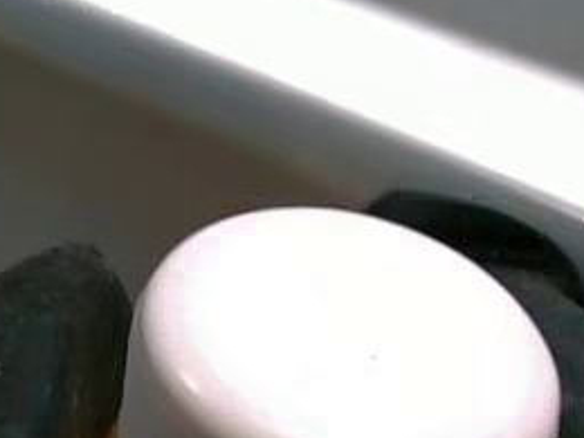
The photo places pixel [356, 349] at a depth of 2.5 inches.
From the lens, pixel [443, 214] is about 3.6 inches away.
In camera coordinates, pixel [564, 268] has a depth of 3.5 inches.
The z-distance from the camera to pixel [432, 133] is 3.8 inches.
